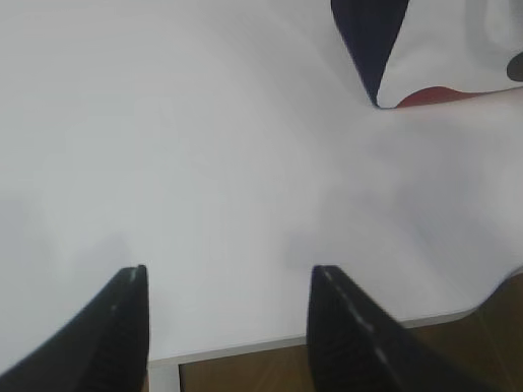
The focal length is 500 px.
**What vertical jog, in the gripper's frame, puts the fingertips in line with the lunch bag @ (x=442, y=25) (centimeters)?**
up by 4.1

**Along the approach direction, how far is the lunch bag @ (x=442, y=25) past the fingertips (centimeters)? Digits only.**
25.8

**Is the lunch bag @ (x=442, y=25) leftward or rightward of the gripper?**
right

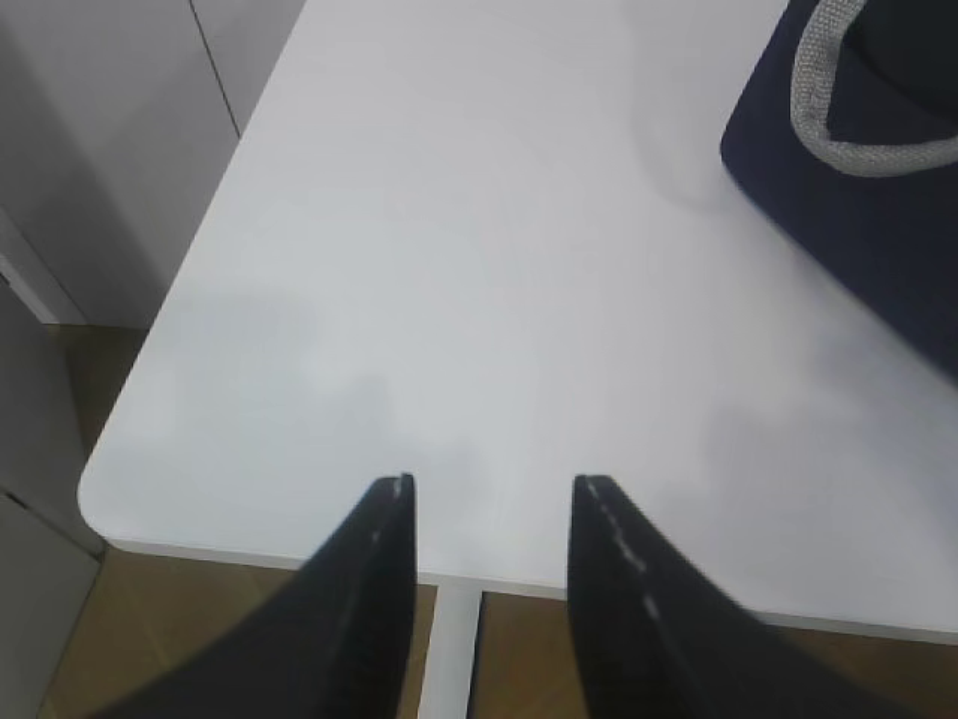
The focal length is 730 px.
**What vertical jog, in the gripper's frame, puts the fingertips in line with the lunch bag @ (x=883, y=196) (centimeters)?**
up by 1.1

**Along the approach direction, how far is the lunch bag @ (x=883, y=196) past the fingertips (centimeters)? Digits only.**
23.1

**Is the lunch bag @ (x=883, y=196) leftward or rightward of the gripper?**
right

